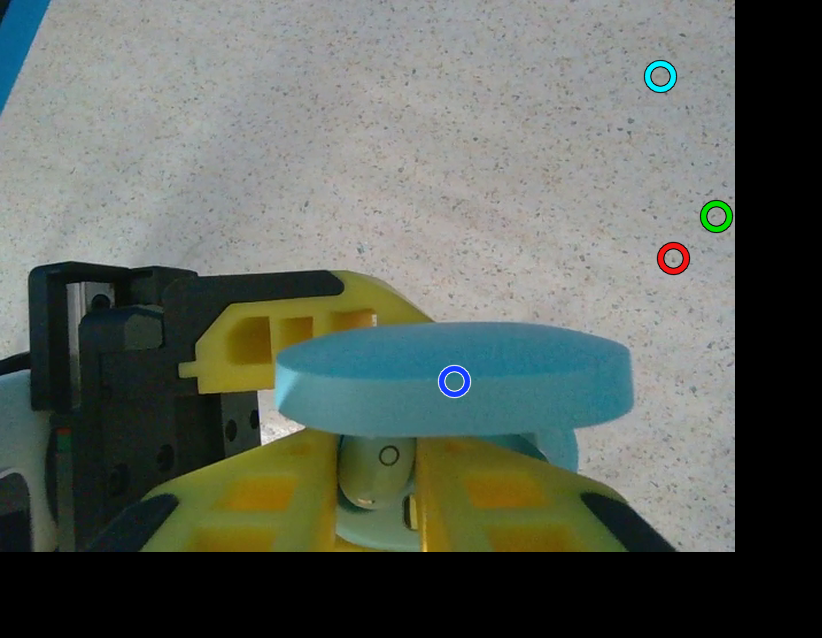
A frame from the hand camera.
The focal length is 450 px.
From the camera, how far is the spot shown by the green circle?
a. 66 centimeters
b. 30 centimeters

b.

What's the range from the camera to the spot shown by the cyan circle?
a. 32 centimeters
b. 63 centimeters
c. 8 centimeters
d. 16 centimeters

a.

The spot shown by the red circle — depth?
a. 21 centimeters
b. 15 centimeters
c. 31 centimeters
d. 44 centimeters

c.

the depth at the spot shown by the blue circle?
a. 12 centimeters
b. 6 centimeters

b.

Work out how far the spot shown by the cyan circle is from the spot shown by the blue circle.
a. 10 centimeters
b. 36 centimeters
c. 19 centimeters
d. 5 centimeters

b.

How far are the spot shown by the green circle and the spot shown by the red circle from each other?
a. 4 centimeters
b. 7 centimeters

a.

